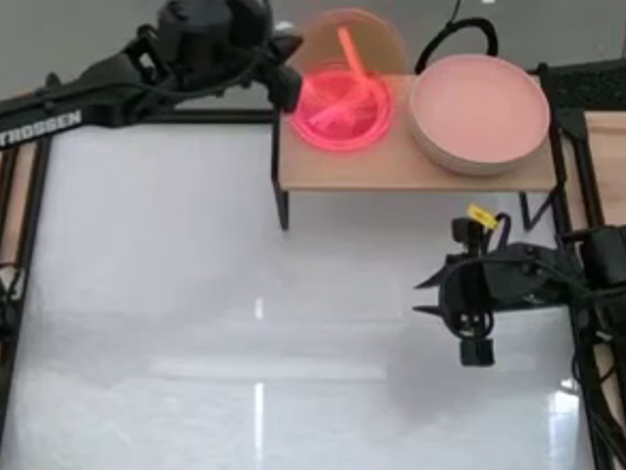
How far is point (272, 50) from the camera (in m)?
0.841
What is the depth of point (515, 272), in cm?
71.0
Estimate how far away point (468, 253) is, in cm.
85.4
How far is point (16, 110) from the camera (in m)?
0.708
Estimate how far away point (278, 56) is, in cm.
83.6
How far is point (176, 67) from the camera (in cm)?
74.9
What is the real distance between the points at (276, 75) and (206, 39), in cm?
11.0
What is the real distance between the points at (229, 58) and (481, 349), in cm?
45.3
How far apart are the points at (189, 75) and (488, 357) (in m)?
0.485
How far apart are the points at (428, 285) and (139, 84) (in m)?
0.436
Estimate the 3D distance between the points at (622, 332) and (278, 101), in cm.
55.2
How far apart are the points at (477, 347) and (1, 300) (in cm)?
63.4
